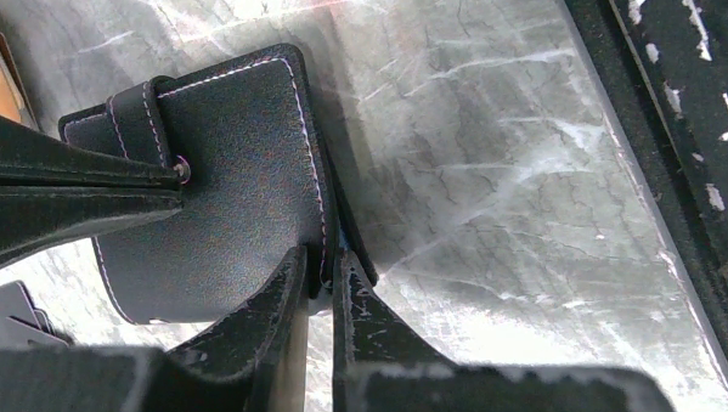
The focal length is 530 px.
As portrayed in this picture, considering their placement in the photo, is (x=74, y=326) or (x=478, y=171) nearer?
(x=478, y=171)

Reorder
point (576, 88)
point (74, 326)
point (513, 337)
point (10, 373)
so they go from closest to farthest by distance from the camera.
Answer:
point (10, 373) → point (576, 88) → point (513, 337) → point (74, 326)

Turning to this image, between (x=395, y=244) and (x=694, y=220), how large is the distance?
0.237ft

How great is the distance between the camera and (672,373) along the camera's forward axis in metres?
0.13

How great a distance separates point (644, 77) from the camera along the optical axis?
4.30 inches

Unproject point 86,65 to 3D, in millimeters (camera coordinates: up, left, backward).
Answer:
(52, 101, -187)

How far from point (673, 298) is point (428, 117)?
0.07m

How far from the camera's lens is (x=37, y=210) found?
12.3cm

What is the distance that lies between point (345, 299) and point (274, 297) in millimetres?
14

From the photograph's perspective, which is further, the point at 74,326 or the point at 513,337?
the point at 74,326

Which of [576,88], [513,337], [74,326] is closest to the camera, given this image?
[576,88]

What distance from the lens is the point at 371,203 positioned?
0.15 m

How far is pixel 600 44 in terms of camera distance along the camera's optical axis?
0.365 feet

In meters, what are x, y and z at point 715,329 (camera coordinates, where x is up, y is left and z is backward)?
(-0.028, -0.078, -0.119)

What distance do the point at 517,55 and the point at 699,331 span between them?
7.5 centimetres

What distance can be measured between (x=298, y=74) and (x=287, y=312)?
0.07m

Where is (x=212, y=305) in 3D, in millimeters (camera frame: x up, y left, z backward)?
(-33, 50, -172)

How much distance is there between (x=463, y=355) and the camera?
5.94 inches

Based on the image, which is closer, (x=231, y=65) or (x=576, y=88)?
(x=576, y=88)

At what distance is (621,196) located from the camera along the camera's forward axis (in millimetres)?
119

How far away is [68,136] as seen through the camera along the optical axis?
17.7 cm

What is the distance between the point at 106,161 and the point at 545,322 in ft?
0.40

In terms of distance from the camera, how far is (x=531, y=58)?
0.12 m
